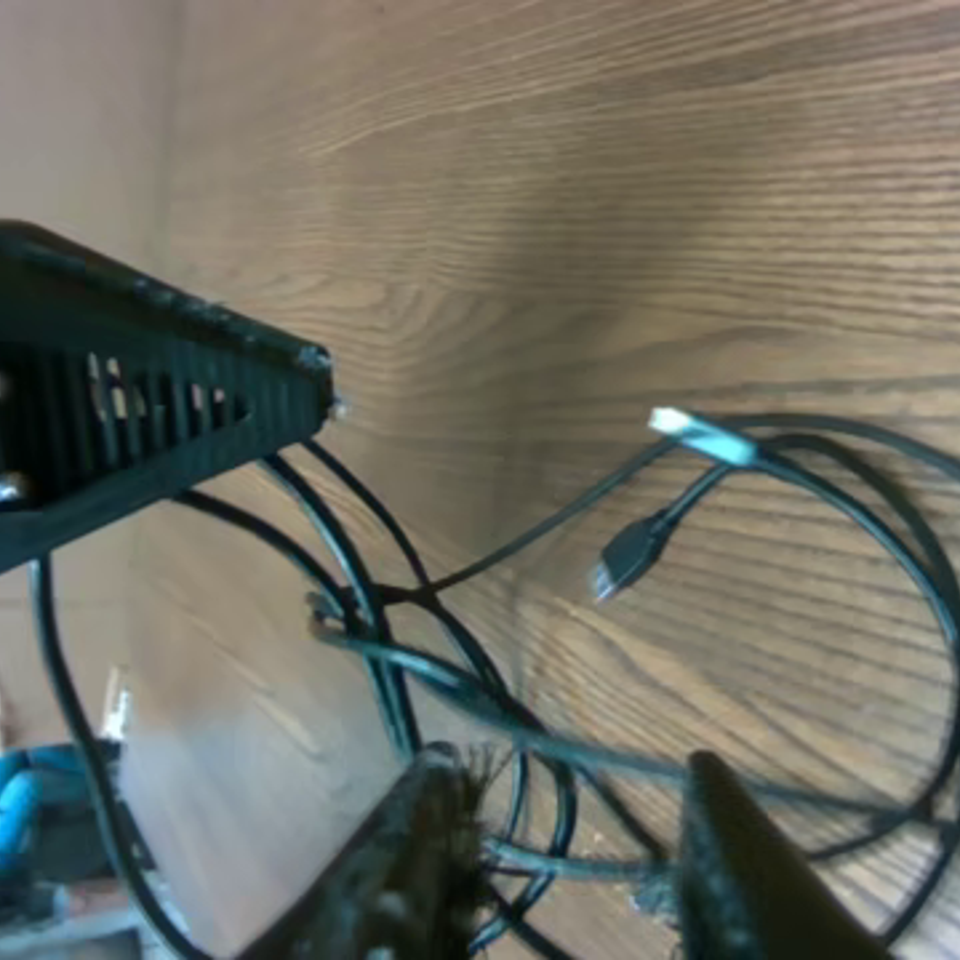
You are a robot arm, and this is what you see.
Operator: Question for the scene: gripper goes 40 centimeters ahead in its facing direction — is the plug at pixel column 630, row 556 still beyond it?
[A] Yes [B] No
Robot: B
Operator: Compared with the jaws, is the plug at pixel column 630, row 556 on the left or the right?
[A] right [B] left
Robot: A
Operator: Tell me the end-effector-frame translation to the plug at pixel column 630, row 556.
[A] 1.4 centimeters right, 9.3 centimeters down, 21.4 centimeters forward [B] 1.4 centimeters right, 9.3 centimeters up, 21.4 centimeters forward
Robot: A
